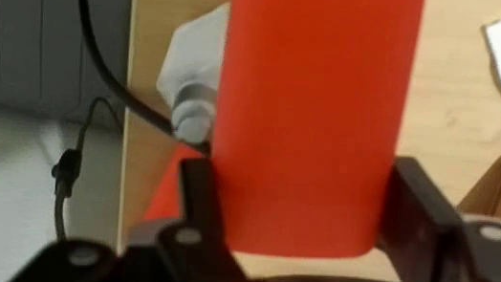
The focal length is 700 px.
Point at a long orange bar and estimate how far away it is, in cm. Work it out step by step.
Position in the image: (327, 20)
Endpoints: (232, 4), (418, 33)
Span in the image = √((418 − 232)² + (33 − 4)²) = 188 px
Real span ≈ 4.1 cm
Distance = focal length × real span ÷ span in the image = 700 × 4.1 ÷ 188 = 15.3 cm
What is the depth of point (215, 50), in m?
0.26
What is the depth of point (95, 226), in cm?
90.7
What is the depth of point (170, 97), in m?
0.26
